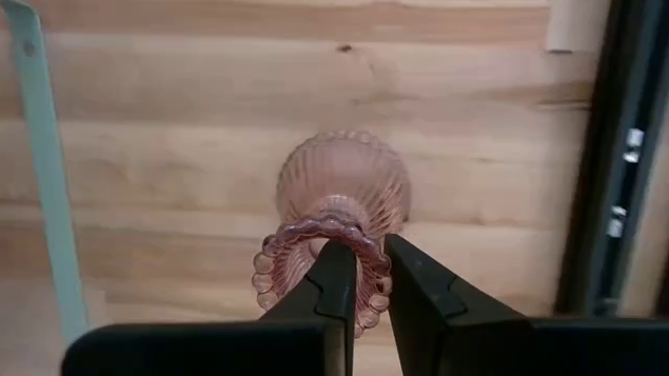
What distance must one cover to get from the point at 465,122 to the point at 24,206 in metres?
0.230

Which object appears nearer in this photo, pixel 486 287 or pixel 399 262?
pixel 399 262

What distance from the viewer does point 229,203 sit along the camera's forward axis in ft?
0.583

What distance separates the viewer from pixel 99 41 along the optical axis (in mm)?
161

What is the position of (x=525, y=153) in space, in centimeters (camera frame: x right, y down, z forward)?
(9.6, -1.7, 16.9)

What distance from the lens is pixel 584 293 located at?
0.523ft

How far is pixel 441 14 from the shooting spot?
0.155 m

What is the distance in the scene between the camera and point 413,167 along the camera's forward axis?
17.2 cm

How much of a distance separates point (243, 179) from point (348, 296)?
12.2 cm

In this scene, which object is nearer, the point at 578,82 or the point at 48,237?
the point at 578,82

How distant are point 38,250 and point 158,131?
95 millimetres

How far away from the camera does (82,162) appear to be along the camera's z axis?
0.174m

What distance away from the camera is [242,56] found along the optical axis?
16.2cm

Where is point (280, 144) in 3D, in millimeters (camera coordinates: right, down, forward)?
(-27, -21, 171)

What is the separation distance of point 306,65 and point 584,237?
0.508 ft

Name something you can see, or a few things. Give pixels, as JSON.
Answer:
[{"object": "pink ribbed glass candle holder", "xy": [340, 178]}]

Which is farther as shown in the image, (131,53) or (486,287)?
(486,287)

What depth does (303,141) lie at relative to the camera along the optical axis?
0.170 m
